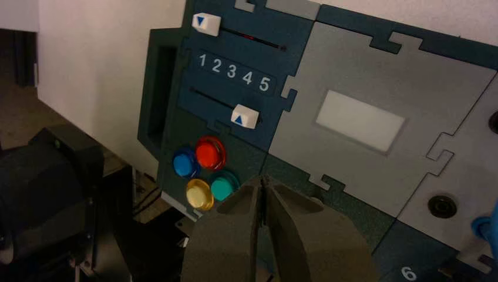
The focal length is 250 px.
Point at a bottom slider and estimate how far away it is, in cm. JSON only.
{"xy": [244, 116], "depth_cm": 18.3}
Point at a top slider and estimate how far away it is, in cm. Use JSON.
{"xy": [207, 24], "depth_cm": 18.0}
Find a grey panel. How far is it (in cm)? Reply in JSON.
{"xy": [376, 123], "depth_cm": 15.5}
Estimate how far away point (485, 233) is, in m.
0.139
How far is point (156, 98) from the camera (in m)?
0.250
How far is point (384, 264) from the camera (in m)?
0.173
